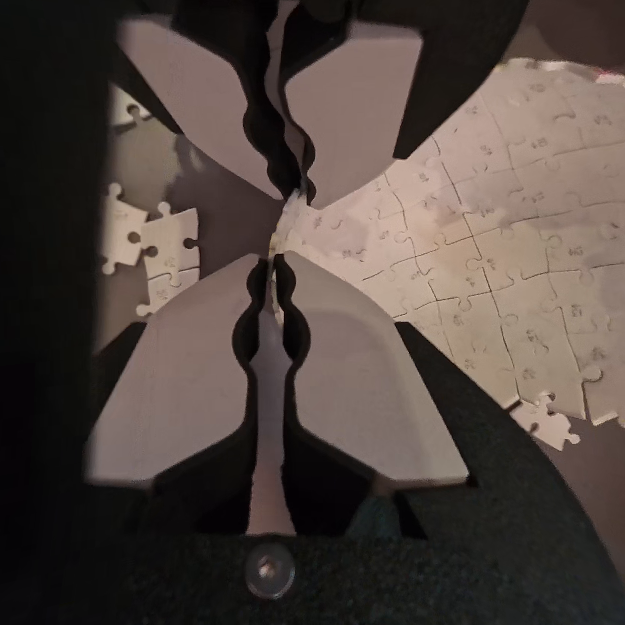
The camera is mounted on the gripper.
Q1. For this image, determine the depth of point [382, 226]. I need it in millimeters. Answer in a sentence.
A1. Point [382, 226] lies at roughly 194 millimeters from the camera.

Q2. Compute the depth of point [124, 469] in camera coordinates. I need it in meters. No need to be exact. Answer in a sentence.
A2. The distance between the lens and point [124, 469] is 0.06 meters.

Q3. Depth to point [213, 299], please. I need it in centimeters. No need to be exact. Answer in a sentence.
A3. The z-distance from the camera to point [213, 299] is 10 centimeters.

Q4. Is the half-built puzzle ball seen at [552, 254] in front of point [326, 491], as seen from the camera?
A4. no

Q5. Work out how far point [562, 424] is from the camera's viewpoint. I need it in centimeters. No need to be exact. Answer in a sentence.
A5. Point [562, 424] lies at roughly 25 centimeters from the camera.

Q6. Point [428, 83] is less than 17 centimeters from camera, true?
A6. yes

